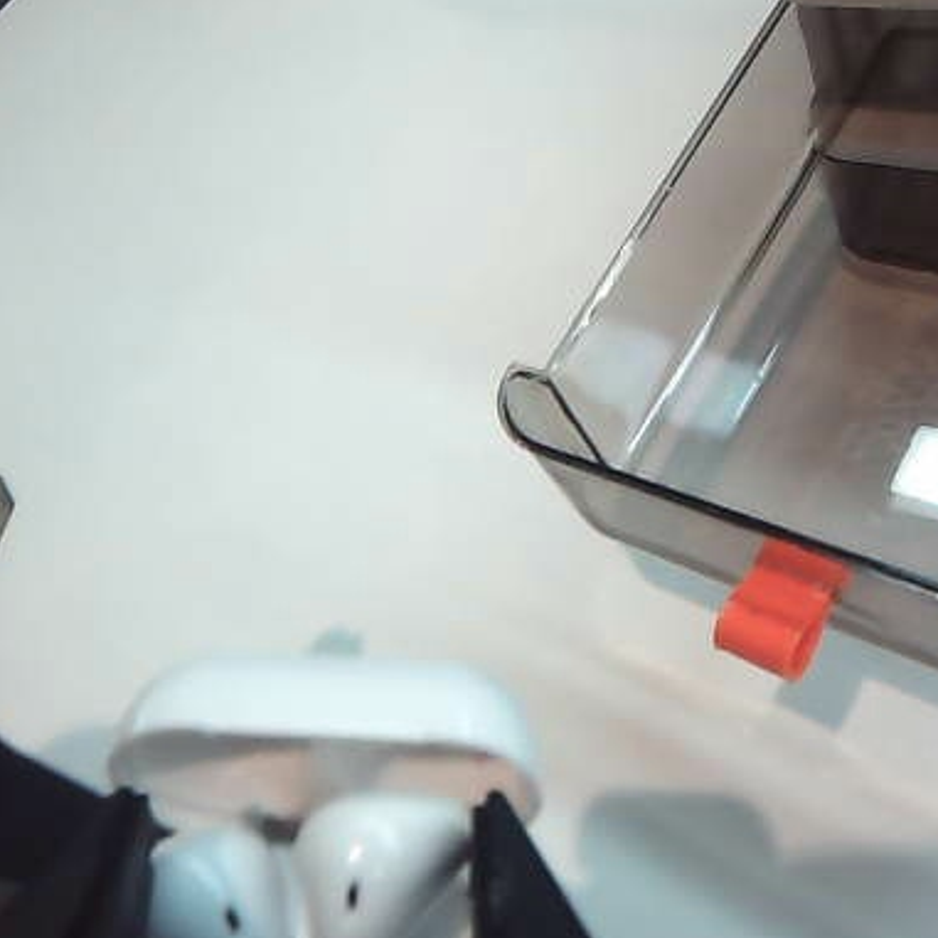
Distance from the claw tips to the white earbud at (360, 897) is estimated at 0.010 meters.
